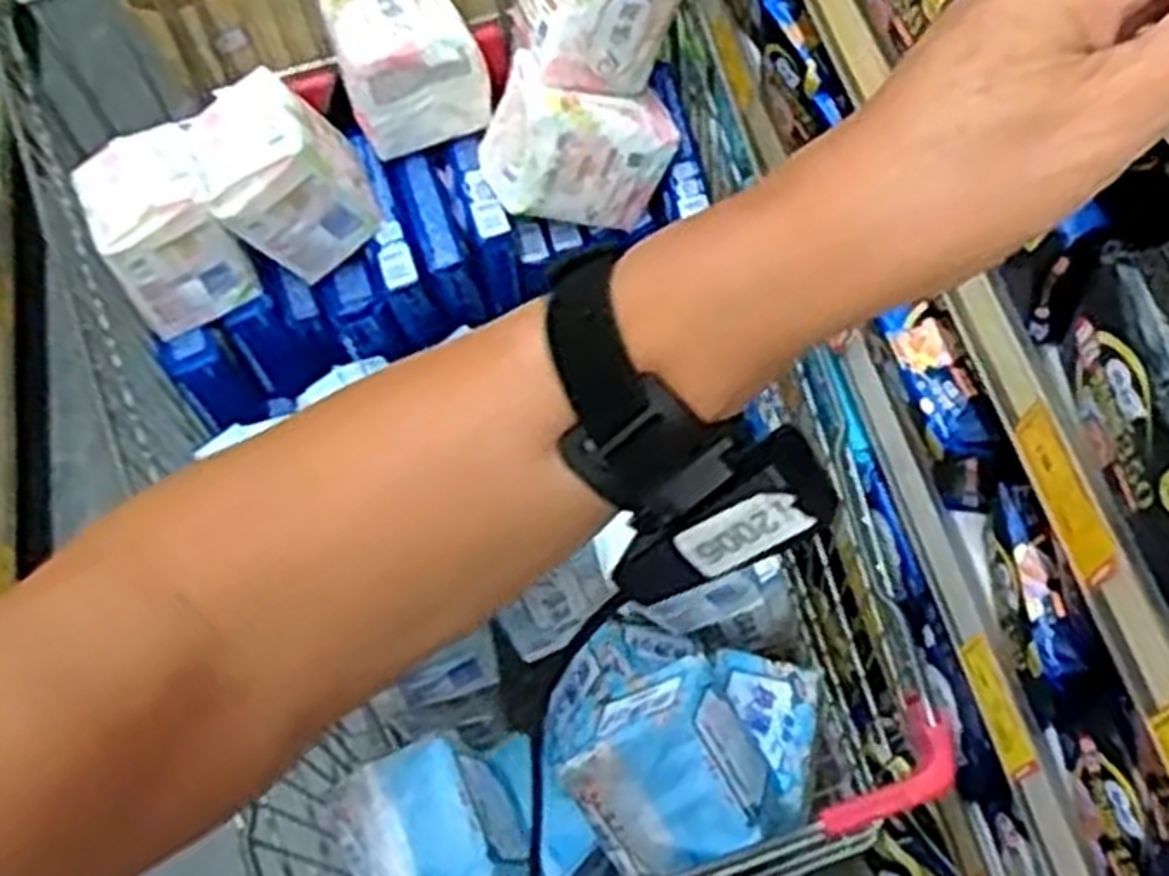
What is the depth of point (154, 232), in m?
0.883
